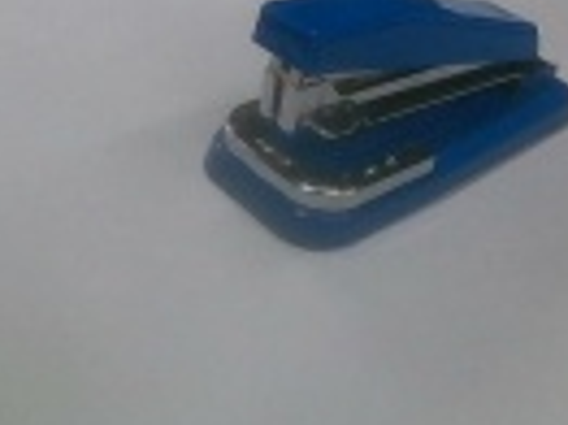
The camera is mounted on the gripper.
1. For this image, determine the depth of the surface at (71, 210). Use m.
0.270 metres
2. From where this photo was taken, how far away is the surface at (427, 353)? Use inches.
9.5 inches
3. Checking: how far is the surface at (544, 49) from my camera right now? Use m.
0.386 metres
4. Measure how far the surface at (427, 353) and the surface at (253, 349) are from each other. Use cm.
4.4 centimetres
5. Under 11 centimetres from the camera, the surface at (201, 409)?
No
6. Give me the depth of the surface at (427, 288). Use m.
0.260 metres
